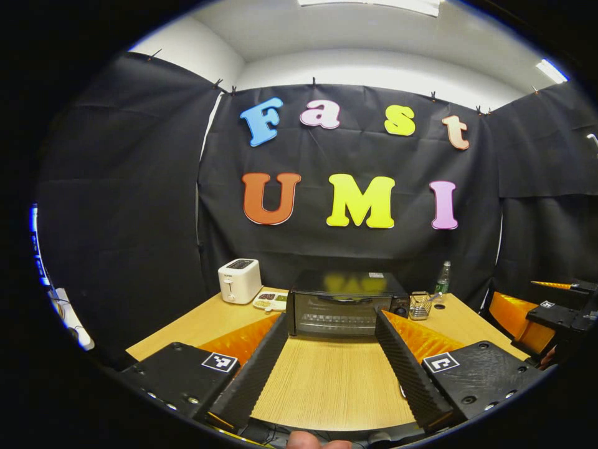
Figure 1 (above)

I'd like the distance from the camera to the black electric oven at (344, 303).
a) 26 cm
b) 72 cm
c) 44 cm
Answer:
c
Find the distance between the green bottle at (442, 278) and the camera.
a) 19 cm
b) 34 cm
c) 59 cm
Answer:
c
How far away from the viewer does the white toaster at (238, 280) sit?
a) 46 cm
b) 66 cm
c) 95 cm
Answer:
b
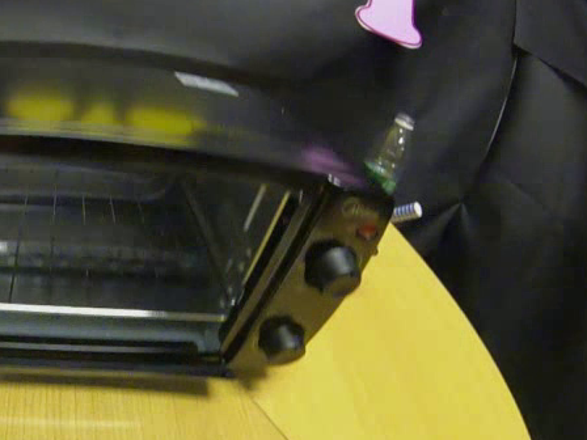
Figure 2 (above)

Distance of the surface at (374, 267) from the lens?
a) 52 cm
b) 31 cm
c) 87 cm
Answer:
a
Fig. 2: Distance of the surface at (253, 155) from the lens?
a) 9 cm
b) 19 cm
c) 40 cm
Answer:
b
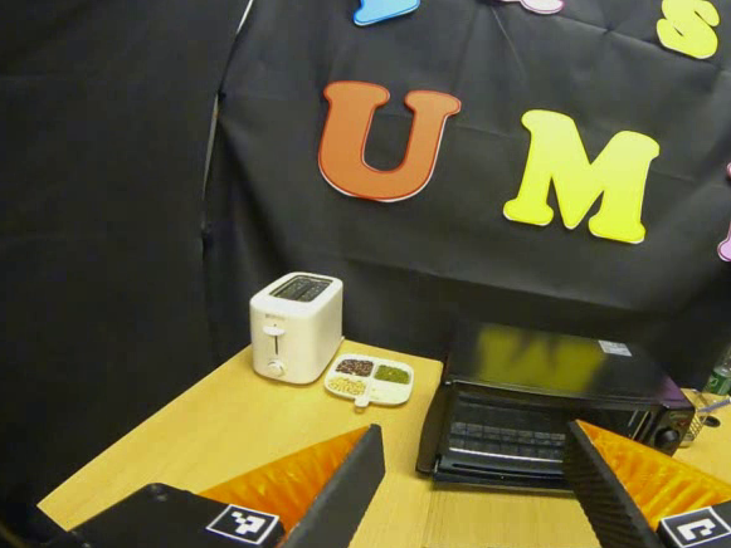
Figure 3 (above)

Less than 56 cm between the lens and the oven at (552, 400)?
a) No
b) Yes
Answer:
b
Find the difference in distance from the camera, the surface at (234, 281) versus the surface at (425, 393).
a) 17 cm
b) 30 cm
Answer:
b
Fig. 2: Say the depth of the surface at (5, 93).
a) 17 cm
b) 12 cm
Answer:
a
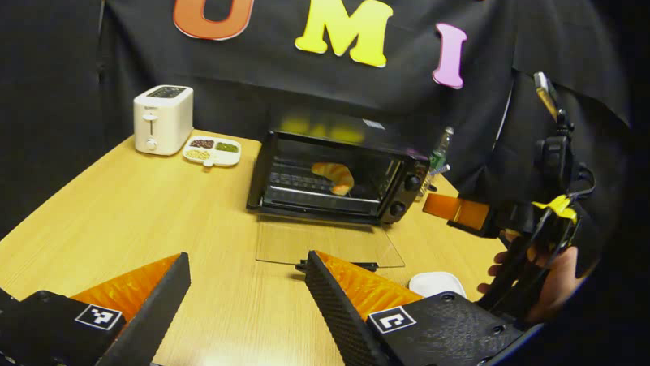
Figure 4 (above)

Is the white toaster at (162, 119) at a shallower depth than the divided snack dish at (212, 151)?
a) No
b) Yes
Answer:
b
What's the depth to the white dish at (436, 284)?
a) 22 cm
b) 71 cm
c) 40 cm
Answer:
c
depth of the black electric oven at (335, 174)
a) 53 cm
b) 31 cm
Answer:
a
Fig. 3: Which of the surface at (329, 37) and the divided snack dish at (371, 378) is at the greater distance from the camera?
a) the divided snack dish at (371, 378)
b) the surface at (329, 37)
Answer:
b
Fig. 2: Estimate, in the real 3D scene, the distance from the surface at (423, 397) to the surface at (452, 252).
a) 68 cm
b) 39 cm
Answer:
a
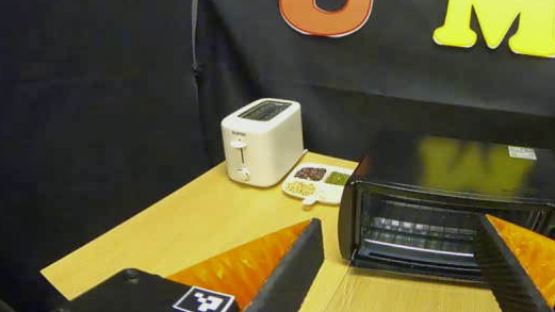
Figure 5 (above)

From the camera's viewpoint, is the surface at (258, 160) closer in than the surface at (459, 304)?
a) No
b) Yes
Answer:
a
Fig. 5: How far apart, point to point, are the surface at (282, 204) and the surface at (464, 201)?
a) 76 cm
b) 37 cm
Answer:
b
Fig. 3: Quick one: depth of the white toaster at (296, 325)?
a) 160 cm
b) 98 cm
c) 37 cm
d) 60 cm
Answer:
d
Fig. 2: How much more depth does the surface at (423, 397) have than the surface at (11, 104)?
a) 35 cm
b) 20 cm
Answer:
b
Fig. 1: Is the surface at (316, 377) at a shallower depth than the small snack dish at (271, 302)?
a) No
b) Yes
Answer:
b
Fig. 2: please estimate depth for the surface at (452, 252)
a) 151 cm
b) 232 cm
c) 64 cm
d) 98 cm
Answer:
d
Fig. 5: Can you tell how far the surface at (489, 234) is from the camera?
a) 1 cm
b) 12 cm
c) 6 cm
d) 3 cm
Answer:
b
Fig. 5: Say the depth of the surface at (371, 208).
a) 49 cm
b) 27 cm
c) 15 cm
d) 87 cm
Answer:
a
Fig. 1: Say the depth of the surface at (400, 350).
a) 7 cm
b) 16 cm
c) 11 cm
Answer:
a
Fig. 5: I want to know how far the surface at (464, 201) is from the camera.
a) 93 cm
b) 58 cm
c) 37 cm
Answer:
c
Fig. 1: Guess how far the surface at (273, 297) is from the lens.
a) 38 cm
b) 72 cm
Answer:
b
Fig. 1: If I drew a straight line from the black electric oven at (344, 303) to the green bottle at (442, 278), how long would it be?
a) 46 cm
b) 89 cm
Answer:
a
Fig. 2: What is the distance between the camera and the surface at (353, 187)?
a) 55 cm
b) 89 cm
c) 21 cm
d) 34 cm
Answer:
c
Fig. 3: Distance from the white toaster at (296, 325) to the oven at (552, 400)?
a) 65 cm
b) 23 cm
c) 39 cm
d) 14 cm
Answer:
c
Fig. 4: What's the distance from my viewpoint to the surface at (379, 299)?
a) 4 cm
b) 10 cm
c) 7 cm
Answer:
b
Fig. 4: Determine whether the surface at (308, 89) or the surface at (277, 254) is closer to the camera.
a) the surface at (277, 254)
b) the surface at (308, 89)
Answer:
a
